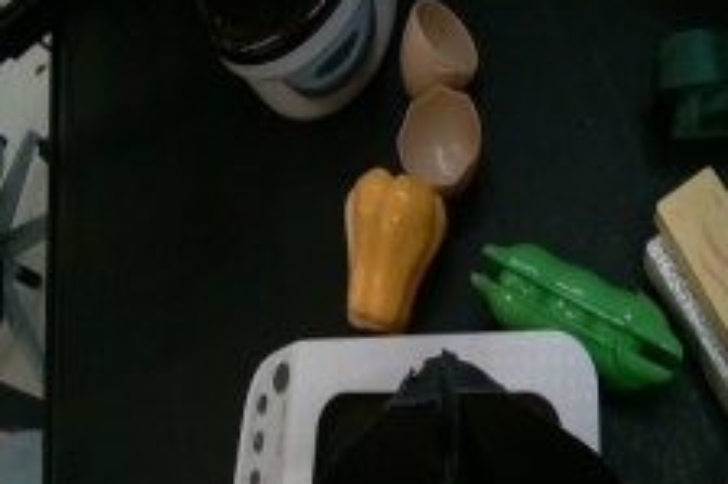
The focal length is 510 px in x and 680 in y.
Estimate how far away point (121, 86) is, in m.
0.398
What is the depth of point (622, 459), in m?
0.216
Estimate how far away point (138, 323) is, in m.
0.327
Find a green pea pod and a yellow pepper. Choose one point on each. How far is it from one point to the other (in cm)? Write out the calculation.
Green pea pod: pixel (632, 342), depth: about 21.0 cm
Yellow pepper: pixel (398, 229), depth: about 23.9 cm
Offset in the image plane: about 10.5 cm
Depth offset = 23.9 - 21.0 = 2.9 cm
Total distance = sqrt(offset in the image plane^2 + depth offset^2) = sqrt(10.5^2 + 2.9^2) = 10.9 cm
